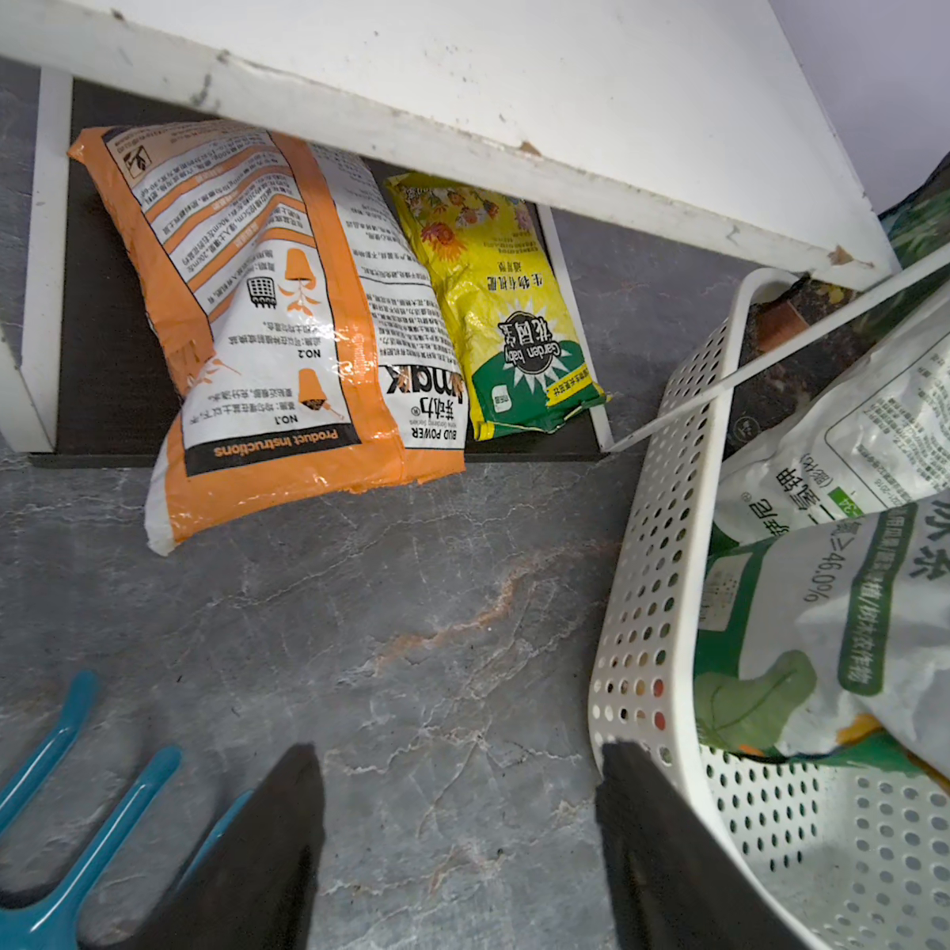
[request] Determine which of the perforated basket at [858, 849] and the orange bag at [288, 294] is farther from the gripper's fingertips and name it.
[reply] perforated basket
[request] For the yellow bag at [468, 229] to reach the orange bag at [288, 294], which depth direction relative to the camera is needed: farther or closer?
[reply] closer
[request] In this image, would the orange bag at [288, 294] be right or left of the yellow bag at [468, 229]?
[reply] left
